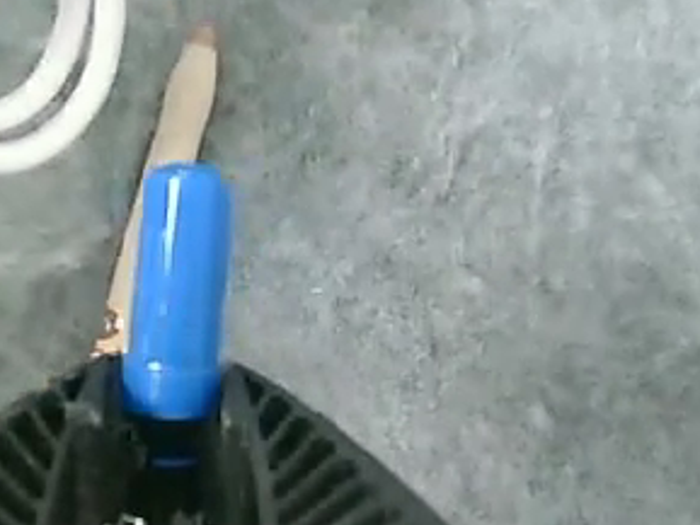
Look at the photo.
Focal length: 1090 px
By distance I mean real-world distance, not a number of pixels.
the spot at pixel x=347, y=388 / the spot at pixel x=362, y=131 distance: 58 mm
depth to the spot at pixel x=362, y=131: 250 mm
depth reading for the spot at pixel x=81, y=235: 248 mm
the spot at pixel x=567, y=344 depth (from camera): 243 mm
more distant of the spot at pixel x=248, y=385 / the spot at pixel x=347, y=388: The spot at pixel x=347, y=388
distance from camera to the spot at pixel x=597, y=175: 248 mm
